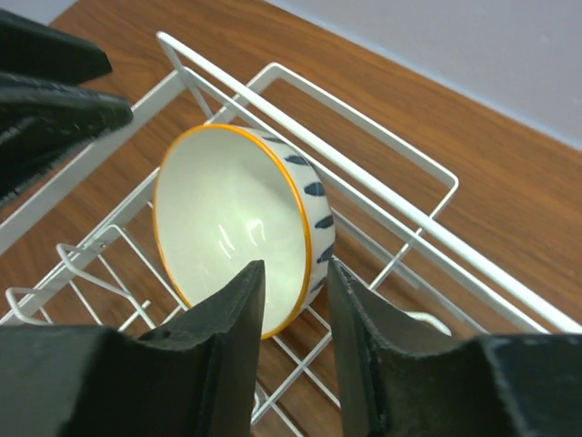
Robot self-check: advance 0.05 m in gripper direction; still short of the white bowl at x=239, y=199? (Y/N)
Y

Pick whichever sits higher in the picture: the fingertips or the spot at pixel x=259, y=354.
The fingertips are higher in the picture.

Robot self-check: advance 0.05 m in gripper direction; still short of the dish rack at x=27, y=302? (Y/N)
N

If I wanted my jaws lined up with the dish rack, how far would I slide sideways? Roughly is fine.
The lateral offset of the dish rack from the gripper fingertips is 0.18 m to the left.

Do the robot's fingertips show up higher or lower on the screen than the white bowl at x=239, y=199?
The robot's fingertips are lower in the picture.

